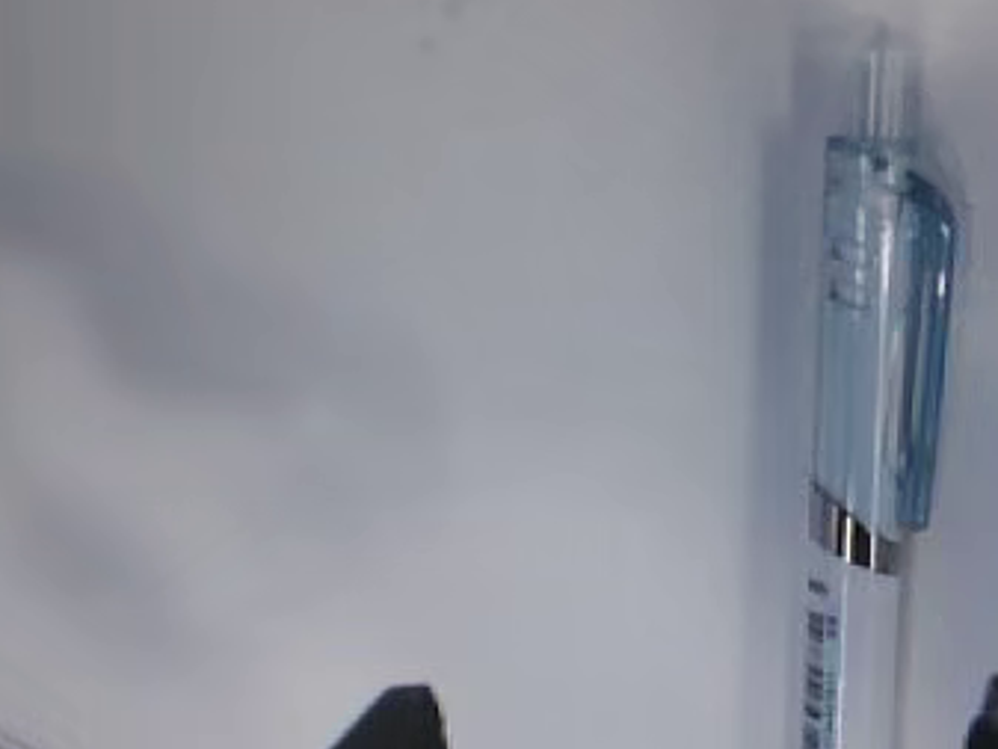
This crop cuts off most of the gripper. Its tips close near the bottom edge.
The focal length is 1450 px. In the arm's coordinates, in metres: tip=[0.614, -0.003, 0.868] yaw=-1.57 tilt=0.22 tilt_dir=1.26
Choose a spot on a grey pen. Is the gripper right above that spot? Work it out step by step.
Grey pen: at (886, 279)
Where the gripper would land: (796, 438)
Error right in the image: about 0.010 m
Error up in the image: about 0.021 m
Image right, in the arm's axes = (cos(yaw), sin(yaw)) = (cos(-1.57), sin(-1.57)) = (0.001, -1.000)
Image up, in the arm's axes = (-sin(yaw), cos(yaw)) = (1.000, 0.001)
Move = error right * image right + error up * image up = 0.010 * (0.001, -1.000) + 0.021 * (1.000, 0.001) = (0.021, -0.010) m
Target = tip + move = (0.614, -0.003) + (0.021, -0.010) = (0.635, -0.013) m
Length of the move = sqrt(0.021^2 + (-0.010)^2) = 0.023 m
Lined up (within 0.02 m)? 0.023 >= 0.02, so no
